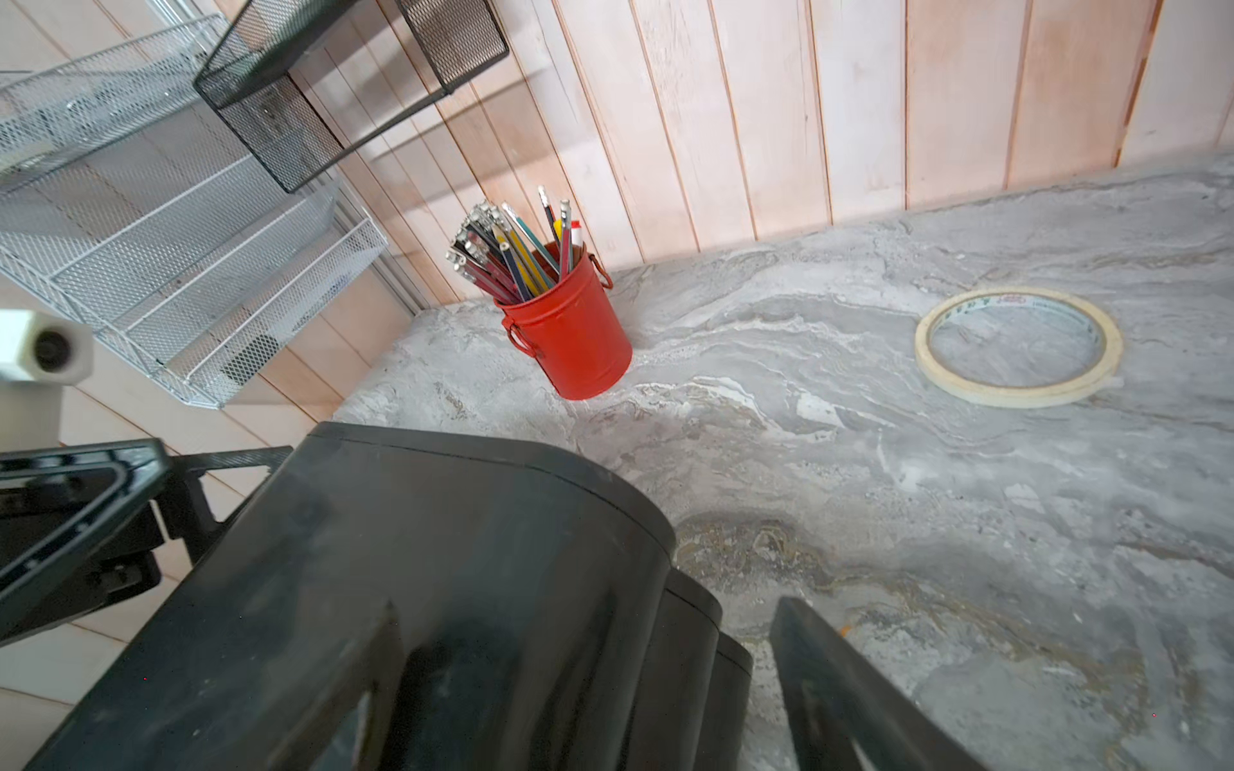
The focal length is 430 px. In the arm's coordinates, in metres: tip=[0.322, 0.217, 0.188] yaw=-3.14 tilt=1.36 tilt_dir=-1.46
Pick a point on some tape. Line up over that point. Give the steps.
Tape: pixel (1073, 309)
Spot straight below the gripper: (602, 632)
Offset right in the picture ≈ 0.245 m
Offset up in the picture ≈ 0.192 m
Picture right, in the arm's axes = (cos(yaw), sin(yaw)) = (cos(-3.14), sin(-3.14)) = (-1.000, -0.002)
Picture up, in the arm's axes = (-sin(yaw), cos(yaw)) = (0.002, -1.000)
Move = offset right × picture right + offset up × picture up = 0.245 × (-1.000, -0.002) + 0.192 × (0.002, -1.000) = (-0.245, -0.192) m
New position = tip + move = (0.322, 0.217) + (-0.245, -0.192) = (0.077, 0.025) m
Length of the move = √((-0.245)² + (-0.192)²) = 0.311 m
Lined up already (within 0.02 m)? 0.311 ≥ 0.02, so no
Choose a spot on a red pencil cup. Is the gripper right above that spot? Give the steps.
Red pencil cup: pixel (563, 327)
Spot straight below the gripper: (602, 632)
Offset right in the picture ≈ -0.077 m
Offset up in the picture ≈ 0.280 m
Picture right, in the arm's axes = (cos(yaw), sin(yaw)) = (cos(-3.14), sin(-3.14)) = (-1.000, -0.002)
Picture up, in the arm's axes = (-sin(yaw), cos(yaw)) = (0.002, -1.000)
Move = offset right × picture right + offset up × picture up = -0.077 × (-1.000, -0.002) + 0.280 × (0.002, -1.000) = (0.078, -0.280) m
New position = tip + move = (0.322, 0.217) + (0.078, -0.280) = (0.400, -0.063) m
Length of the move = √(0.078² + (-0.280)²) = 0.291 m
Lined up (within 0.02 m)? 0.291 ≥ 0.02, so no
